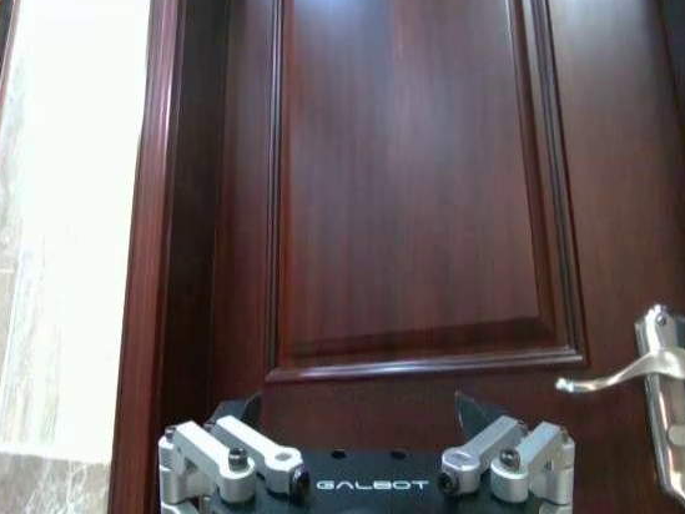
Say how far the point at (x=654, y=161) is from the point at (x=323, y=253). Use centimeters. approximately 42.4 centimeters
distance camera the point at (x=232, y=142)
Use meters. approximately 0.770 meters
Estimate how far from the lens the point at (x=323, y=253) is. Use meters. approximately 0.635 meters
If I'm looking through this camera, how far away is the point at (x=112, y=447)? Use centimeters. approximately 59.9 centimeters
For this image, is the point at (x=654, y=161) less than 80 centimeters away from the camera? yes
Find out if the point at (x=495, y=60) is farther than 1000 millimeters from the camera no
